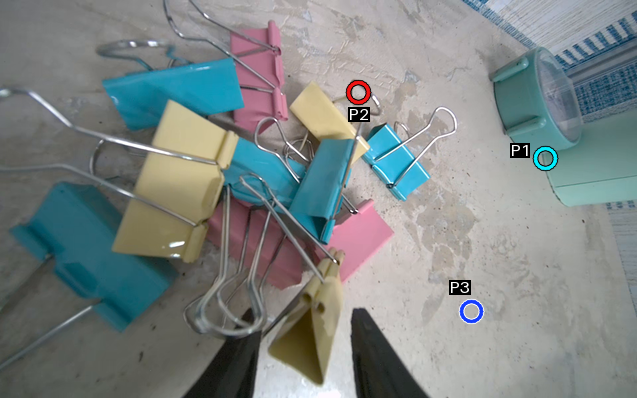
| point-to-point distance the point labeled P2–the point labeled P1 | 13.0 in. |
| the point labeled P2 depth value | 6.8 in. |
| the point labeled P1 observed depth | 12.3 in. |
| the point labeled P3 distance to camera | 7.4 in. |
